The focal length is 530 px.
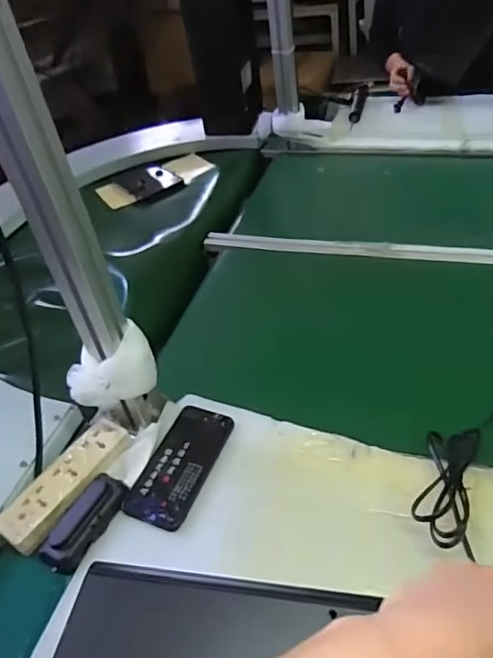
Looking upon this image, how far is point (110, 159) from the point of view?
140.0 centimetres

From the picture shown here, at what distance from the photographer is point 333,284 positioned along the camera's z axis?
0.85 metres

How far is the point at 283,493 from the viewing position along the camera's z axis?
61.1cm

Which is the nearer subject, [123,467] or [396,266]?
[123,467]

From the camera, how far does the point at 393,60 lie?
1.56 meters

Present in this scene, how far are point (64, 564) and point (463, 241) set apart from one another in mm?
1085

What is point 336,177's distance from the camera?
1.31 meters

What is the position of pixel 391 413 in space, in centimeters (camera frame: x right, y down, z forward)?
(22.2, 12.8, 80.8)

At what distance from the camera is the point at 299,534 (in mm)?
580

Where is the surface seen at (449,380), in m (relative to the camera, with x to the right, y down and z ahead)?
(0.300, 0.075, 0.775)

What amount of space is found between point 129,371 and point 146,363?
0.083 feet

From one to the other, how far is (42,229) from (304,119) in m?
0.97

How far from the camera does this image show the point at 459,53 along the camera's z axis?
1.36m

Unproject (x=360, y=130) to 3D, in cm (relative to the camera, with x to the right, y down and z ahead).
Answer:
(30.1, -52.7, 136.3)

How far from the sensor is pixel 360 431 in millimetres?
820

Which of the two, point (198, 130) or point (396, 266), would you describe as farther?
point (198, 130)

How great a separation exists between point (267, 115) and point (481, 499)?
1055 mm

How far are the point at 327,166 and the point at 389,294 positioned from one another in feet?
1.97

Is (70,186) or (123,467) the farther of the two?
(123,467)

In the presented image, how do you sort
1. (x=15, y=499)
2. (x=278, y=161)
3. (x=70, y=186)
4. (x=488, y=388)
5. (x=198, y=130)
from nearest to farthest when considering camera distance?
(x=70, y=186) < (x=15, y=499) < (x=488, y=388) < (x=278, y=161) < (x=198, y=130)

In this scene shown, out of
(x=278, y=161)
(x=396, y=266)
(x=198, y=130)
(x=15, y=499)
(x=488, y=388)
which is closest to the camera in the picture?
(x=15, y=499)

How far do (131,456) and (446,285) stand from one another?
1.662ft

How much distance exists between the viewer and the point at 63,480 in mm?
651
